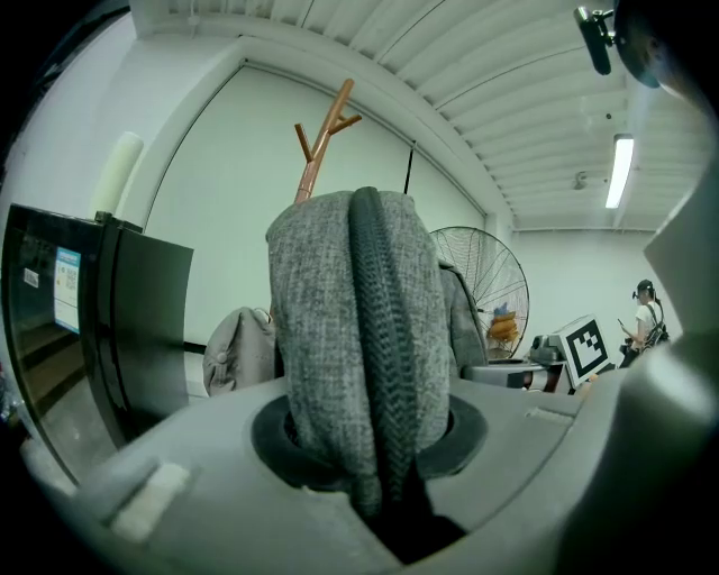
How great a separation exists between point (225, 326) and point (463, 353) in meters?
0.35

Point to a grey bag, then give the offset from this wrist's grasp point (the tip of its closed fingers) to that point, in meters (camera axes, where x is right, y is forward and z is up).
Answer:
[238, 352], offset (-0.207, 0.119, -0.054)

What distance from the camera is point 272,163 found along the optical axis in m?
0.87

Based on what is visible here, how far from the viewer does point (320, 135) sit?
339 mm

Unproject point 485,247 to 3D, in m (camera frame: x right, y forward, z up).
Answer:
(0.607, 0.715, 0.187)

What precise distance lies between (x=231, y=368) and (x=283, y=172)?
1.15 meters

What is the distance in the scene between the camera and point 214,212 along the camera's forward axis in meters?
0.74

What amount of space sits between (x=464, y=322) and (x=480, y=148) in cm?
254.4

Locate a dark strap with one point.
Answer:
(388, 361)

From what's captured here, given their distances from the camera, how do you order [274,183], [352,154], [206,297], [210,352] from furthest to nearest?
[352,154] > [274,183] > [206,297] > [210,352]

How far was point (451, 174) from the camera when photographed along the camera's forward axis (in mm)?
1761

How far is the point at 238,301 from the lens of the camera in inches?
33.76

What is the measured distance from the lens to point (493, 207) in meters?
2.13

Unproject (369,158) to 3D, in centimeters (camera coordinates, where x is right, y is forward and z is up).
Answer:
(5.7, 121.6, 105.6)

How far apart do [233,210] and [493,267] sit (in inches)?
56.90

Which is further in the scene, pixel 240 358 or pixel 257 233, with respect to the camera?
pixel 257 233

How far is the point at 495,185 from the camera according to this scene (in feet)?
6.44

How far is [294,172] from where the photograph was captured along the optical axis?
0.95 metres

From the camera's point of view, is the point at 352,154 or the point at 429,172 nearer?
the point at 352,154
